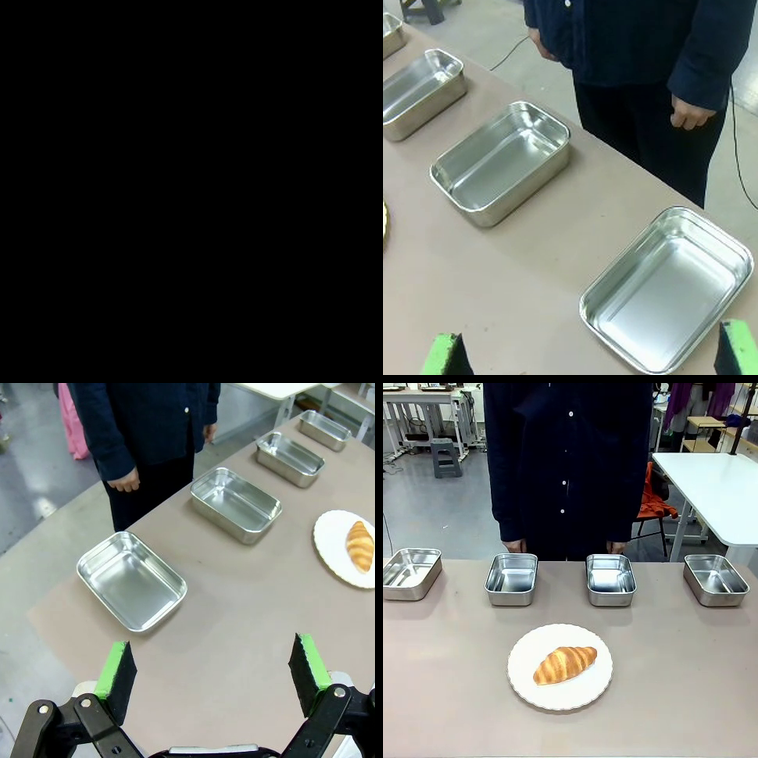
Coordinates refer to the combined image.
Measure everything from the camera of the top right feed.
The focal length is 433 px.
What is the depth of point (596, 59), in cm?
70.0
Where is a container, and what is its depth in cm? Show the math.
Location: (668, 290)
Edge pixels: (613, 351), (718, 227)
Size in pixels = √((718 - 613)² + (351 - 227)²) = 162 px
Real size ≈ 18.6 cm
Depth = focal length × real size / size in pixels = 433 × 18.6 / 162 = 49.7 cm
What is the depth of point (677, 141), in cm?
91.4
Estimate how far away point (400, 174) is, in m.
0.653
